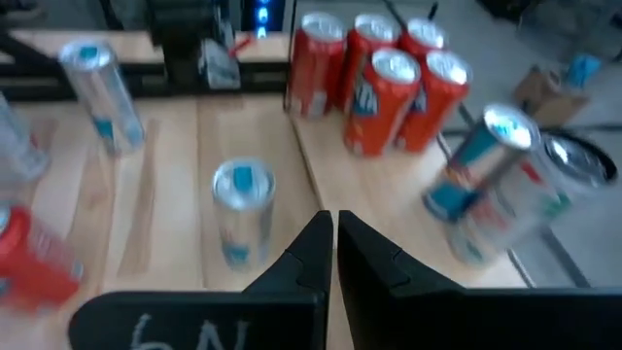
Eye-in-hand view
Of pixel [496, 267] and pixel [602, 248], which one is farther from the camera?
A: pixel [496, 267] B: pixel [602, 248]
Answer:
B: pixel [602, 248]
Of pixel [106, 176] and pixel [533, 80], which one is farther from the camera?
A: pixel [533, 80] B: pixel [106, 176]
Answer:
A: pixel [533, 80]
Of pixel [511, 32] and pixel [598, 122], which one is farther from the camera?
A: pixel [511, 32] B: pixel [598, 122]
Answer:
A: pixel [511, 32]
Give the depth of pixel [123, 259] relative to the camera.
A: 0.3 meters B: 0.2 meters
Answer:
A: 0.3 meters
